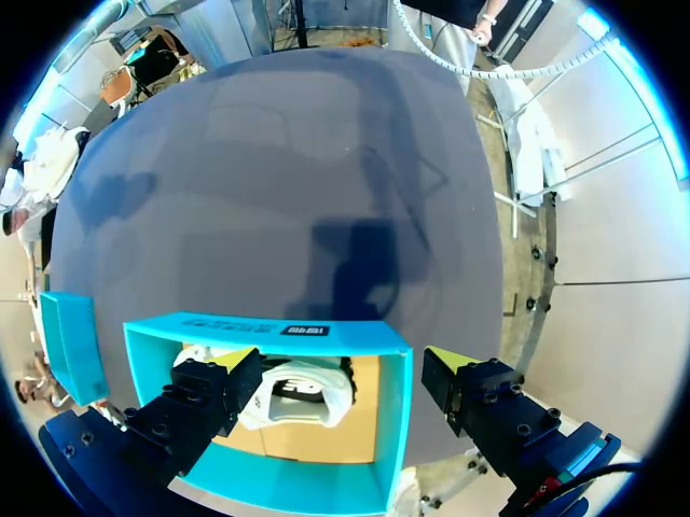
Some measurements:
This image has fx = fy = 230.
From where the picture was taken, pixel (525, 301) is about 110.9 centimeters away.
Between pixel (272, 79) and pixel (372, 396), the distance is 67.5 centimeters.
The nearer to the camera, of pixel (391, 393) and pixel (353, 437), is pixel (391, 393).
